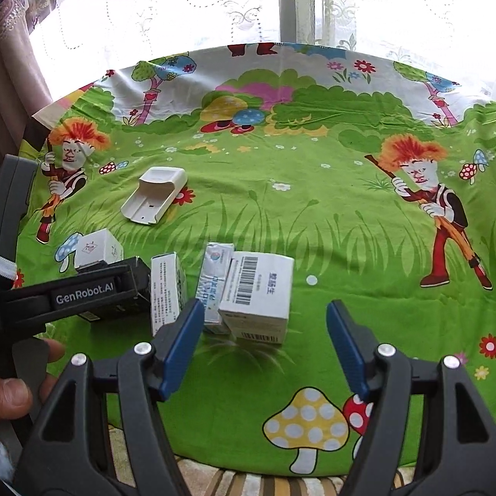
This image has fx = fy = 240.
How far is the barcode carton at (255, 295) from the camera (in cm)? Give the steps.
Real size ≈ 3.8 cm
Edges: (223, 291), (290, 301)
Size in pixels = √((290 - 223)² + (301 - 291)²) = 68 px
Distance from the camera = focal length × real size / size in pixels = 240 × 3.8 / 68 = 13.4 cm
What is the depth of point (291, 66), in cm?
37.2
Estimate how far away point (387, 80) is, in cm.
34.5
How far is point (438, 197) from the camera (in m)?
0.262
